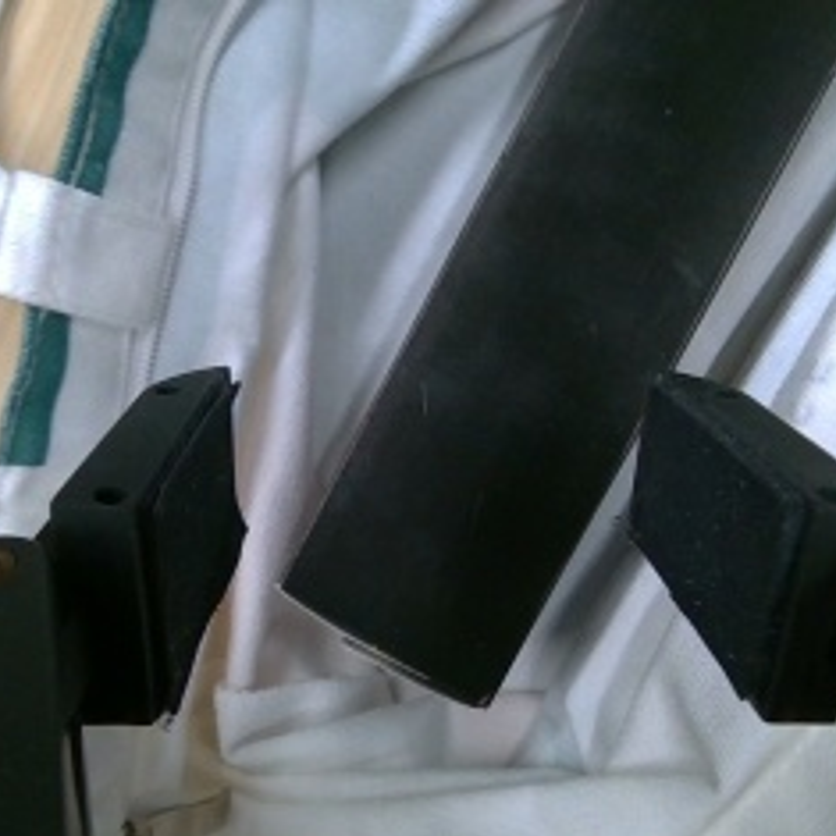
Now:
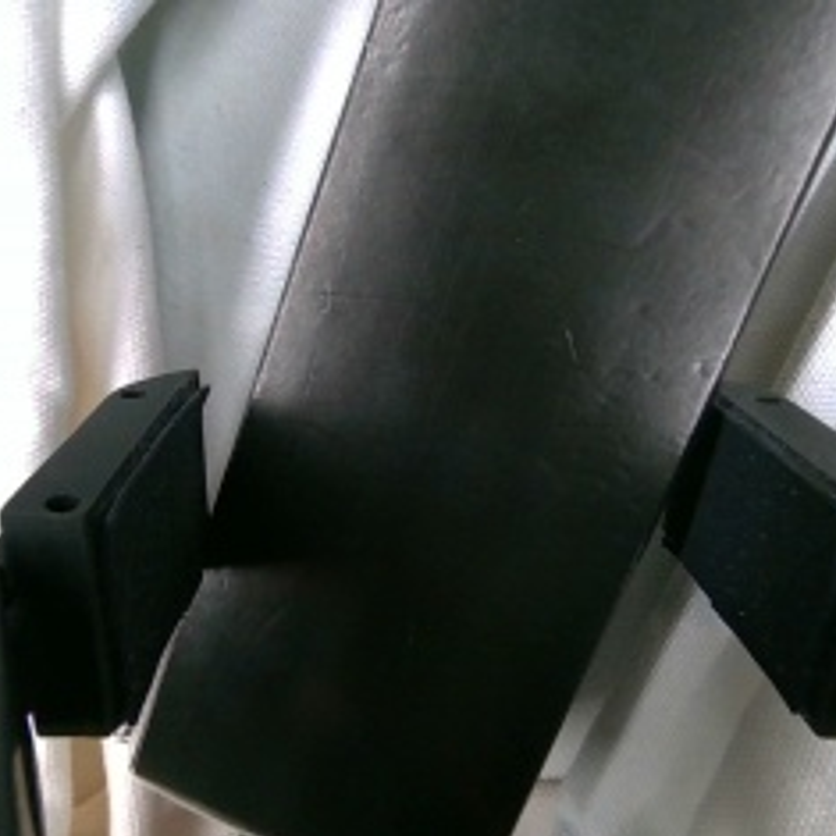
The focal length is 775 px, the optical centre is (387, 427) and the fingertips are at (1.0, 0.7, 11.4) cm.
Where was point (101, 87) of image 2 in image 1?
[306, 170]
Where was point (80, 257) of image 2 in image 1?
[279, 269]
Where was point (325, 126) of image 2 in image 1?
[442, 214]
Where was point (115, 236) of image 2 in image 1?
[300, 260]
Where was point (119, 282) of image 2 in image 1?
[298, 289]
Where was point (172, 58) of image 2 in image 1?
[347, 160]
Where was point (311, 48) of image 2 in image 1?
[440, 164]
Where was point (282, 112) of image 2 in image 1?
[414, 202]
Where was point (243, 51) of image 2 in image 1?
[392, 162]
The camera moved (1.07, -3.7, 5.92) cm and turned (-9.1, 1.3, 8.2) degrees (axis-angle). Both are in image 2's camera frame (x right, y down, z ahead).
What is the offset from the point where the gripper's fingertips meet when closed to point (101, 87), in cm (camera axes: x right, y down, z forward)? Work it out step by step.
In image 1: (306, 170)
Lens distortion: small
Without the rotation = (306, 170) rotated by (9.1, -1.3, -8.2) degrees = (234, 41)
Disparity in x = 234 - 101 = 133 px
Pixels from centre = 234 - 387 = -153 px
Depth = (focal length * move right - pixels from centre * move ahead) / disparity = (775 * 1.07 - (-153) * 5.92) / 133 = (829.25 - (-905.76)) / 133 = 1735.01 / 133 = 13.0 cm
Right of the camera = (x - centre x) * depth / focal length = (101 - 387) * 13.0 / 775 = -4.8 cm
Down from the camera = (y - centre y) * depth / focal length = (87 - 427) * 13.0 / 775 = -5.7 cm
Offset = (right, down, depth) - fingertips = (-4.8, -5.7, 13.0) - (1.0, 0.7, 11.4) = (-5.8, -6.4, 1.6) cm
Between the fingers? no
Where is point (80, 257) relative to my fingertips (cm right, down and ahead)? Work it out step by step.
In image 1: (279, 269)
Lens distortion: small
Without the rotation = (279, 269) rotated by (9.1, -1.3, -8.2) degrees = (224, 154)
Disparity in x = 224 - 80 = 144 px
Pixels from centre = 224 - 387 = -163 px
Depth = (focal length * move right - pixels from centre * move ahead) / disparity = (775 * 1.07 - (-163) * 5.92) / 144 = (829.25 - (-964.96)) / 144 = 1794.21 / 144 = 12.5 cm
Right of the camera = (x - centre x) * depth / focal length = (80 - 387) * 12.5 / 775 = -5.0 cm
Down from the camera = (y - centre y) * depth / focal length = (257 - 427) * 12.5 / 775 = -2.7 cm
Offset = (right, down, depth) - fingertips = (-5.0, -2.7, 12.5) - (1.0, 0.7, 11.4) = (-6.0, -3.4, 1.1) cm
Between the fingers? no
